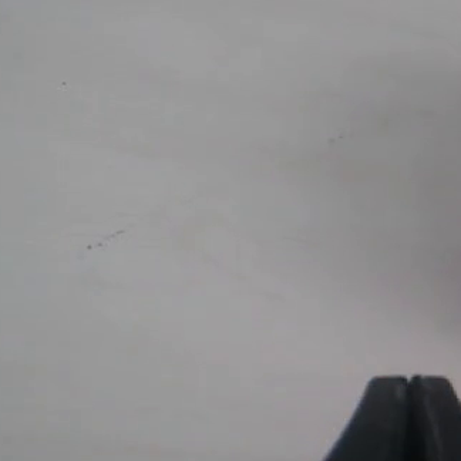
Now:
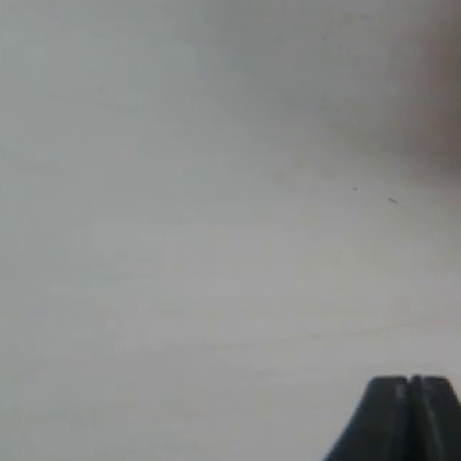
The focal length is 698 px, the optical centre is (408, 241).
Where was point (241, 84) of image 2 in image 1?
[428, 243]
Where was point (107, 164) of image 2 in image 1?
[314, 295]
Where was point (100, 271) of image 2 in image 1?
[293, 383]
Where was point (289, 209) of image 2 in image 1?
[451, 356]
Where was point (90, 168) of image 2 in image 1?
[301, 297]
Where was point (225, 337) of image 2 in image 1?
out of view
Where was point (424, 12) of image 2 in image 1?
out of view
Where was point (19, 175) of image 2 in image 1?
[248, 295]
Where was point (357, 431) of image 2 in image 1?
on the gripper
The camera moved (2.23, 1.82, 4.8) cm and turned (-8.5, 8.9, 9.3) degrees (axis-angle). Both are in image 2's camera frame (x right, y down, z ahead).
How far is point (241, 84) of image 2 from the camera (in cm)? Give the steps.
In image 1: (428, 243)
Lens distortion: small
With the camera's turn undone = (428, 243) rotated by (8.5, -8.9, -9.3) degrees = (311, 144)
Disparity in x = 311 − 241 = 70 px
Pixels from centre = 311 − 408 = -97 px
Depth = (focal length × move right − pixels from centre × move ahead) / disparity = (698 × 2.23 − (-97) × 4.8) / 70 = (1556.54 − (-465.6)) / 70 = 2022.14 / 70 = 28.9 cm
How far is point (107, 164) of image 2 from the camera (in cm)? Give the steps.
In image 1: (314, 295)
Lens distortion: small
With the camera's turn undone = (314, 295) rotated by (8.5, -8.9, -9.3) degrees = (203, 216)
Disparity in x = 203 − 107 = 96 px
Pixels from centre = 203 − 408 = -205 px
Depth = (focal length × move right − pixels from centre × move ahead) / disparity = (698 × 2.23 − (-205) × 4.8) / 96 = (1556.54 − (-984)) / 96 = 2540.54 / 96 = 26.5 cm
